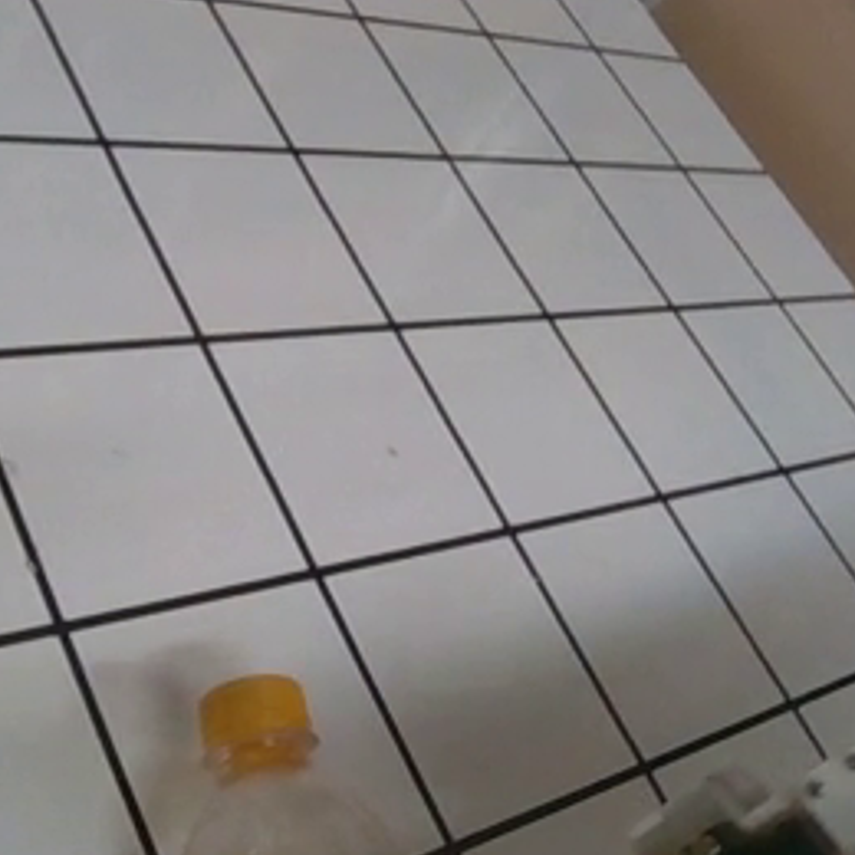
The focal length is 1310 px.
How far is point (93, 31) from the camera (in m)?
0.565
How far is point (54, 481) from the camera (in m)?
0.414
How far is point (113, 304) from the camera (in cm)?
47.4
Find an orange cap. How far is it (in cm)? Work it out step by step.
Location: (248, 705)
Opposite edges: (202, 718), (302, 701)
Size in the image = √((302 − 202)² + (718 − 701)²) = 101 px
True size ≈ 2.8 cm
Distance from the camera = focal length × true size / size in the image = 1310 × 2.8 / 101 = 36.3 cm
